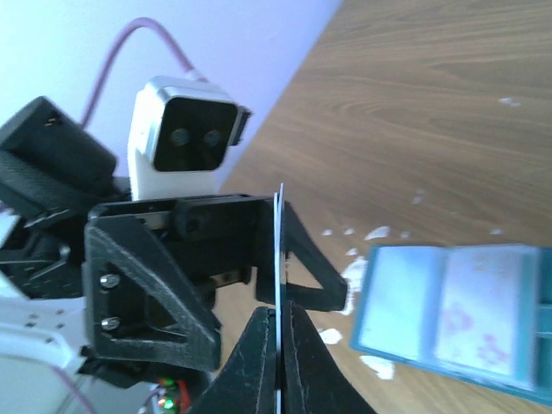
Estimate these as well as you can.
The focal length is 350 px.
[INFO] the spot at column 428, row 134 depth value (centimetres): 37.7
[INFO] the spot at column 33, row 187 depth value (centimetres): 20.3
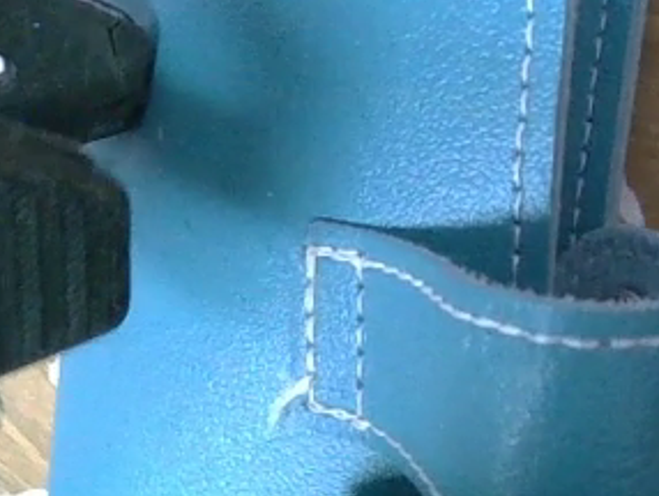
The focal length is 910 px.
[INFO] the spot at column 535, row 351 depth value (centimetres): 6.3
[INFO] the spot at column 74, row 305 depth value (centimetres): 7.8
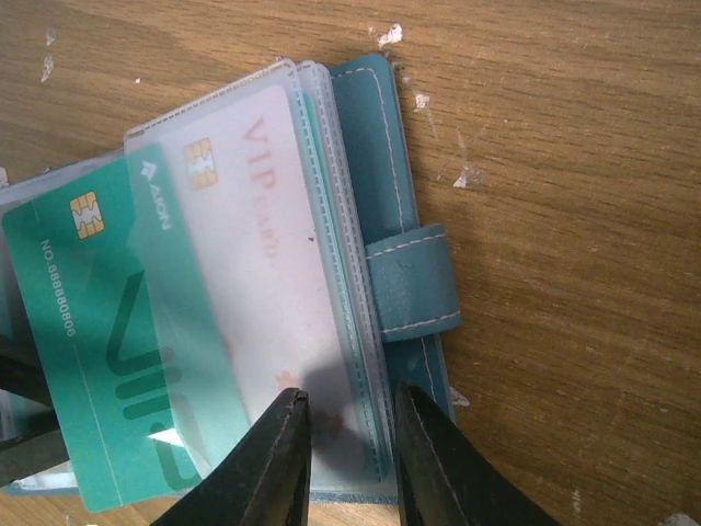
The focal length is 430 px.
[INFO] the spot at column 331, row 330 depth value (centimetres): 9.1
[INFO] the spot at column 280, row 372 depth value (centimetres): 9.7
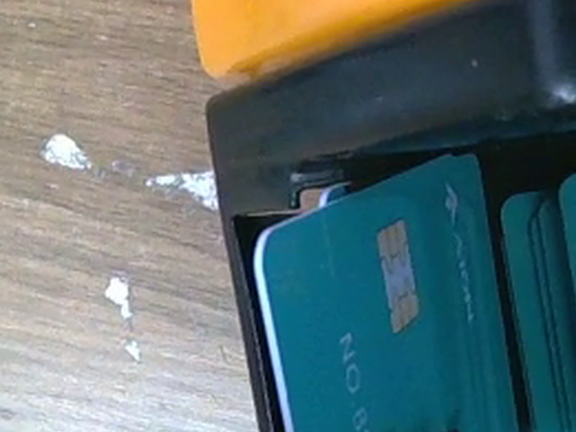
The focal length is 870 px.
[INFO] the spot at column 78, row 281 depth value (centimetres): 15.1
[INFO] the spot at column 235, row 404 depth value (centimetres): 14.5
